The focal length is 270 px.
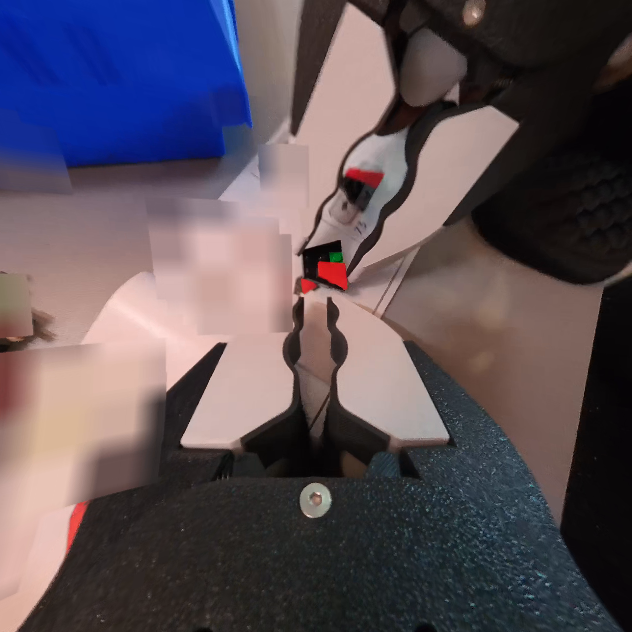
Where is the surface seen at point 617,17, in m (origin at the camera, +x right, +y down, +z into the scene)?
(0.083, -0.083, 0.073)

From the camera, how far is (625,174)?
19.8 centimetres

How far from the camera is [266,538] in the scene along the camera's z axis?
4.5cm

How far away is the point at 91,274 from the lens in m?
0.150

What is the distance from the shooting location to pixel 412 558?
43 millimetres

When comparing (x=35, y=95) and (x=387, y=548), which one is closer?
(x=387, y=548)

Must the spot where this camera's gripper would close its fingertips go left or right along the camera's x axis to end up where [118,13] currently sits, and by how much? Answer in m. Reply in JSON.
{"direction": "left", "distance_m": 0.070}

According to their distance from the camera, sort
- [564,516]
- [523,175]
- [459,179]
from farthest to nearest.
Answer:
[523,175], [564,516], [459,179]

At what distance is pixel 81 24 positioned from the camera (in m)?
0.095

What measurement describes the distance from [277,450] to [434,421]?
0.042m

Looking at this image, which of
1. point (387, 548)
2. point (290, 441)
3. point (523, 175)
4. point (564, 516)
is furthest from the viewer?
point (523, 175)

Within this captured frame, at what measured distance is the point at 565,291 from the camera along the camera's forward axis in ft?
0.629

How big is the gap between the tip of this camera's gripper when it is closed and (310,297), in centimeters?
2.0

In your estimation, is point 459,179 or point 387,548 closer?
point 387,548

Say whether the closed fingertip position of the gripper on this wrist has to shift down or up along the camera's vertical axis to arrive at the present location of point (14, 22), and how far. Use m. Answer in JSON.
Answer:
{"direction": "up", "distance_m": 0.092}

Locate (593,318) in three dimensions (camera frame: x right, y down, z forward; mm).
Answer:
(199, 2, 190)

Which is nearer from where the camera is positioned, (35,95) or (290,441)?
(290,441)

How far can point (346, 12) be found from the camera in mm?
84

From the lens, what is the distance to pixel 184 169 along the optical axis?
6.75 inches

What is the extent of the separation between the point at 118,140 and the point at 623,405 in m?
0.338

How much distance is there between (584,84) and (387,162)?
0.389 feet

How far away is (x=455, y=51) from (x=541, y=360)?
17.9 cm

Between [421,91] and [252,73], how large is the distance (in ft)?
0.485

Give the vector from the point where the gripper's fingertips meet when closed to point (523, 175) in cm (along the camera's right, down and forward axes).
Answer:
(14.6, -9.0, 4.2)

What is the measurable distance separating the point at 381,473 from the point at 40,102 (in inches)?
7.85

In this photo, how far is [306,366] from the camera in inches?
6.07

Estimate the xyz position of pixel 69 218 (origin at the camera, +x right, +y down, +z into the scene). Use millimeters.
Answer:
(-144, -57, 155)
